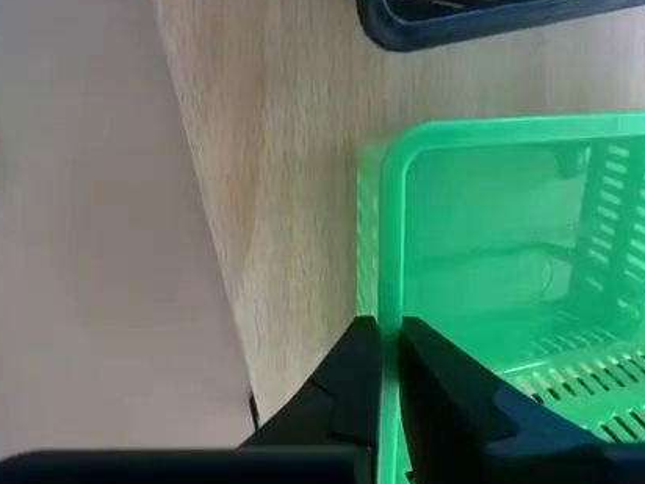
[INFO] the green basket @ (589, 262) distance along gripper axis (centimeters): 9.2
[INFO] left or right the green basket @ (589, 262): right
